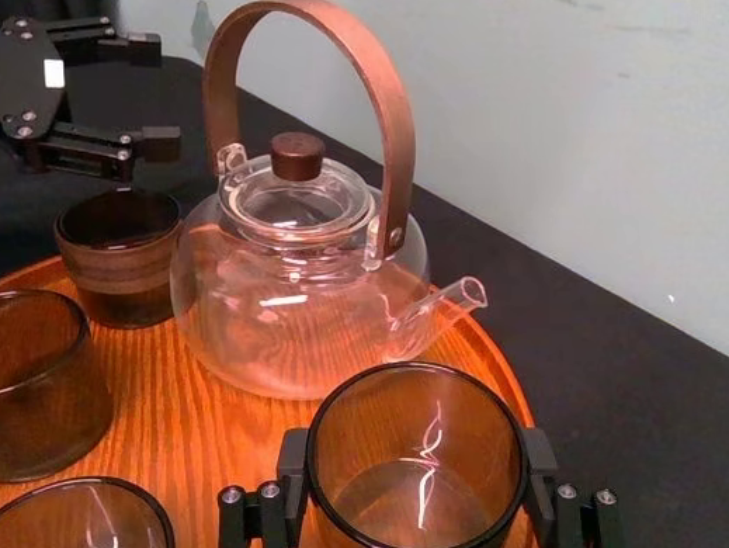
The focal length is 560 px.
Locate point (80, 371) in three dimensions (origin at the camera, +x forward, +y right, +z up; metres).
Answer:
(0.249, -0.125, -0.043)

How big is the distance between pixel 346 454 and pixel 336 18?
168mm

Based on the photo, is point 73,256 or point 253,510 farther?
point 73,256

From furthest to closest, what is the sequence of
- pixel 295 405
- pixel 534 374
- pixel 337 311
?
1. pixel 534 374
2. pixel 295 405
3. pixel 337 311

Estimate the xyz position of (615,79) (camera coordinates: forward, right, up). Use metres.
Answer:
(0.350, 0.163, 0.127)

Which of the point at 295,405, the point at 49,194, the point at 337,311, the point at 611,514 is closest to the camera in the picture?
the point at 611,514

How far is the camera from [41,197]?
1.512ft

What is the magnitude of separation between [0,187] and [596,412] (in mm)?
484

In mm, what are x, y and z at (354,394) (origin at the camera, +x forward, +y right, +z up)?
(184, -3, -40)

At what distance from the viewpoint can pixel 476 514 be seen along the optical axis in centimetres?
18.5

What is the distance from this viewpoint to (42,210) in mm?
445

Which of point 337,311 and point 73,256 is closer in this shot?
point 337,311

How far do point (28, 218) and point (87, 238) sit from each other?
13.4 centimetres

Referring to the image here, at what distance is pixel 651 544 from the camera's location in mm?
242

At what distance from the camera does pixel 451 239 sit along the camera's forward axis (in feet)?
1.462

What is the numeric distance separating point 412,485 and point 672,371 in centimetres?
22.4

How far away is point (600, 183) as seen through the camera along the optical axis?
38.5cm

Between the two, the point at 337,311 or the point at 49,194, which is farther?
the point at 49,194

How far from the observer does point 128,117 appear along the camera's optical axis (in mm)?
603

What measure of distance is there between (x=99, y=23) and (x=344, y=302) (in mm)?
224

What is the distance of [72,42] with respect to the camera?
316 mm

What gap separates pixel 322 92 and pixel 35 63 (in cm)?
33.2

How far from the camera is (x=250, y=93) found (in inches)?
27.31
